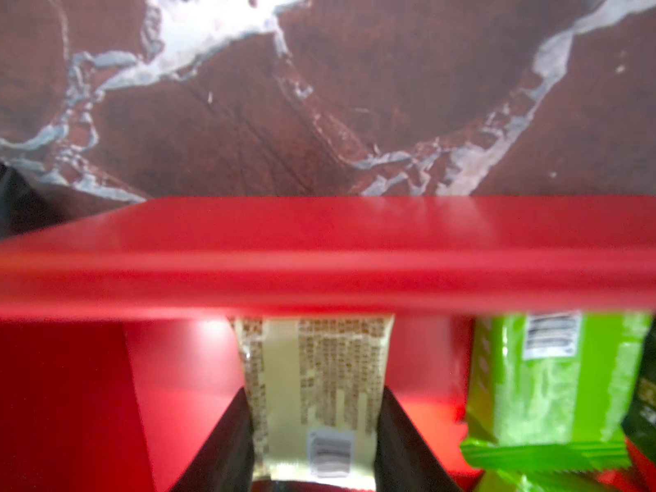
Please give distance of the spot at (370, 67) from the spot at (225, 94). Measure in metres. The distance is about 0.040 m.
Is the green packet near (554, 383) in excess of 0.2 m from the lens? nope
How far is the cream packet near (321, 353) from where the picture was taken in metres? Somewhere near 0.074 m.
